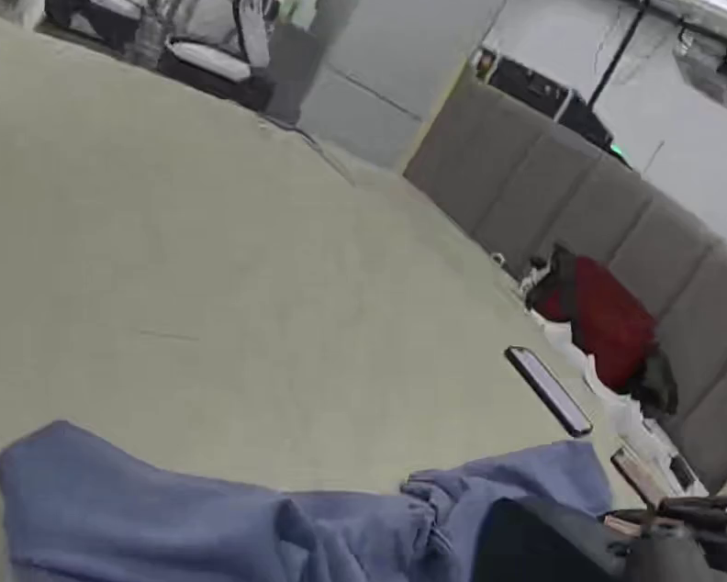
Tell which is farther away: pixel <112, 153> or pixel <213, 79>. -> Pixel <213, 79>
How far back from the lens is pixel <253, 218>? -> 58.6 centimetres
Camera distance of pixel <303, 234>? -> 63.6 centimetres
